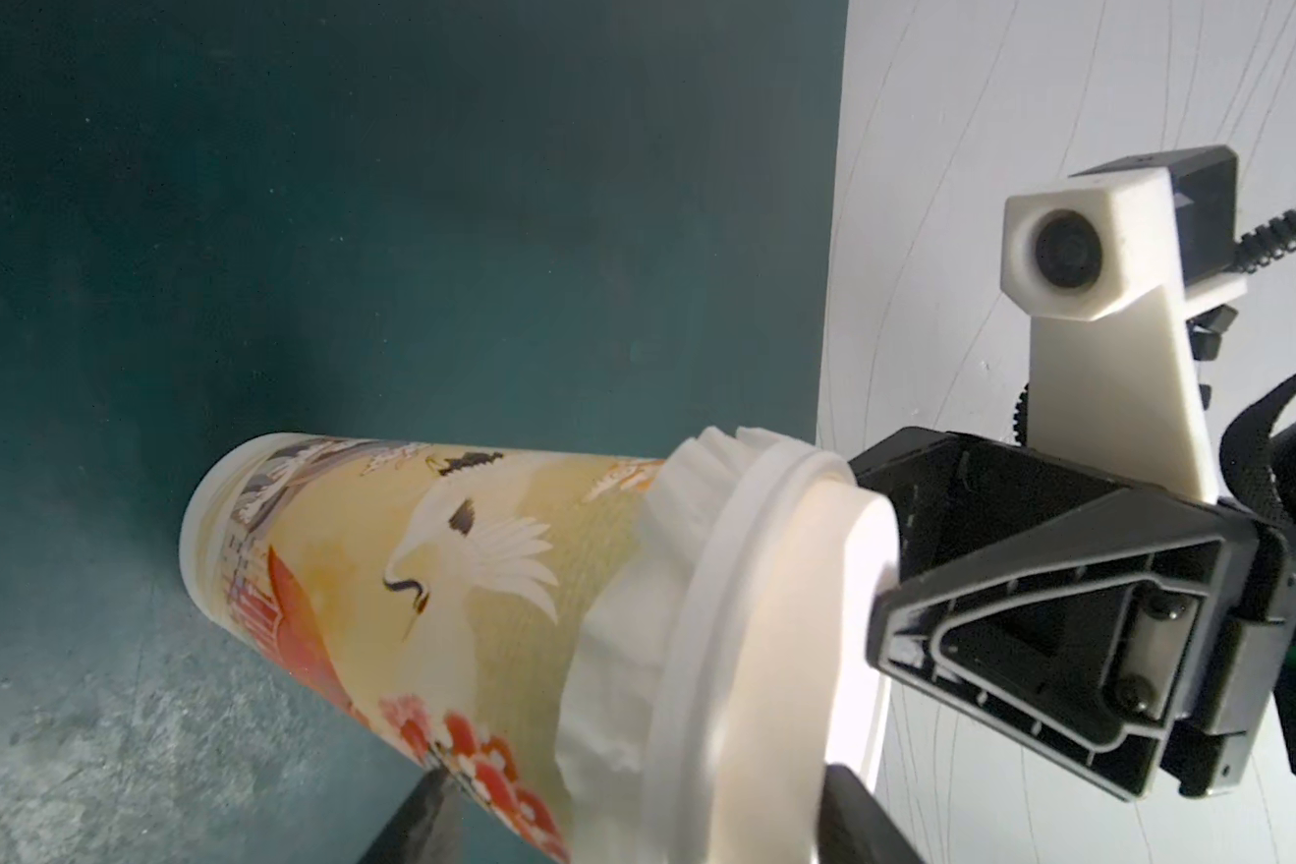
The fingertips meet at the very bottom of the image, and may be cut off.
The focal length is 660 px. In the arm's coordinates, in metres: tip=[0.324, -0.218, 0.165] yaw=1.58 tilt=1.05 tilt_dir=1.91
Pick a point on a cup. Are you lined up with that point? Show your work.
Cup: at (411, 569)
Where the gripper would land, going straight down: (519, 764)
Error right in the image ≈ 0.008 m, after correcting for the viewing angle (in raw pixels, the point is left of the landing spot)
Error up in the image ≈ 0.022 m
Image right, in the arm's axes = (cos(yaw), sin(yaw)) = (cos(1.58), sin(1.58)) = (-0.009, 1.000)
Image up, in the arm's axes = (-sin(yaw), cos(yaw)) = (-1.000, -0.009)
Move = error right · image right + error up · image up = 0.008 · (-0.009, 1.000) + 0.022 · (-1.000, -0.009) = (-0.022, 0.008) m
New position = tip + move = (0.324, -0.218) + (-0.022, 0.008) = (0.302, -0.210) m
Length of the move = √((-0.022)² + 0.008²) = 0.023 m
Lined up (within 0.02 m)? 0.023 ≥ 0.02, so no
